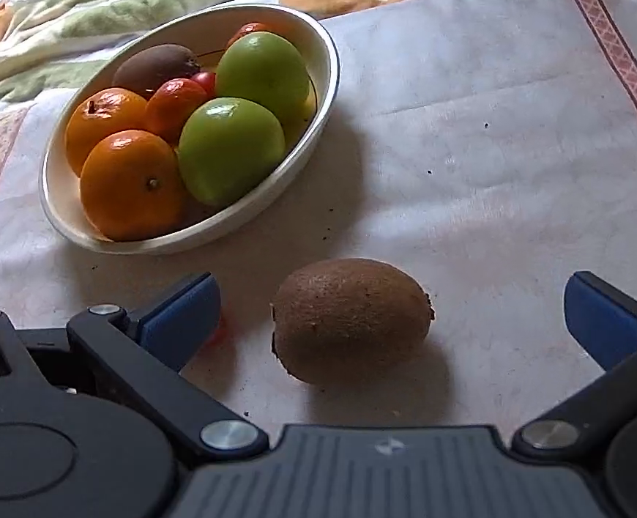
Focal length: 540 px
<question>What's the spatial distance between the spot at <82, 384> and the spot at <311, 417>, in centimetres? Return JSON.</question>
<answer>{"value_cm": 14.8}</answer>
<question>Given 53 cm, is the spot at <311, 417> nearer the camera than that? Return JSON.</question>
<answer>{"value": true}</answer>
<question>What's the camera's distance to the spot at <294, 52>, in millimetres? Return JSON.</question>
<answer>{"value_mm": 281}</answer>
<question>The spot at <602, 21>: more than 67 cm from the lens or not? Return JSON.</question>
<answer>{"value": false}</answer>
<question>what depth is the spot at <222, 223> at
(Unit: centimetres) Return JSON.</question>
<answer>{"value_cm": 24.9}</answer>
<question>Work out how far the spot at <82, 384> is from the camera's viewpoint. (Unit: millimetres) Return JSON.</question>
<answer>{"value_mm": 90}</answer>
